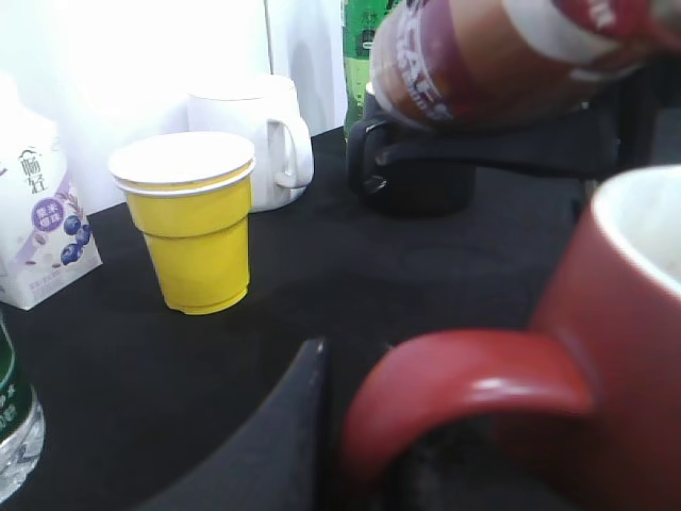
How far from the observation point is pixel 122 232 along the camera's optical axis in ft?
1.234

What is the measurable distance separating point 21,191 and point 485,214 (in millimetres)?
294

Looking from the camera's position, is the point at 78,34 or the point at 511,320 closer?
the point at 511,320

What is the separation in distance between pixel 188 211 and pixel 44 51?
0.648 feet

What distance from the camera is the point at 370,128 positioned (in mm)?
356

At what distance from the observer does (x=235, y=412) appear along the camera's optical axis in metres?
0.221

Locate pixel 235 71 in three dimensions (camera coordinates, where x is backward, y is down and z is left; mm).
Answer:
(-478, -151, 95)

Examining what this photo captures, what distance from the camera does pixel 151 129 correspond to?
16.90 inches

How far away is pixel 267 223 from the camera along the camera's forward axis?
38.4cm

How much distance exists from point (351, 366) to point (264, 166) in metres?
0.193

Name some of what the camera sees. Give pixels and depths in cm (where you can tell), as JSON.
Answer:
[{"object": "white mug", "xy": [260, 139]}, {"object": "yellow cup", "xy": [192, 218], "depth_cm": 25.3}]

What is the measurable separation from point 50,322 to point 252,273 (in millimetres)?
111

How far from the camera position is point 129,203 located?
0.844 ft

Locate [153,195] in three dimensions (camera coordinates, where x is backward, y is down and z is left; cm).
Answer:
(-24.4, -2.0, 8.7)

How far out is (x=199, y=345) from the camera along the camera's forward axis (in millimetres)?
260

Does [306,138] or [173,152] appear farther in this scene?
[306,138]

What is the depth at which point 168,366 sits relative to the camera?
248 millimetres

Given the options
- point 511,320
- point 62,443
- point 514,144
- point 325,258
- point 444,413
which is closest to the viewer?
point 444,413
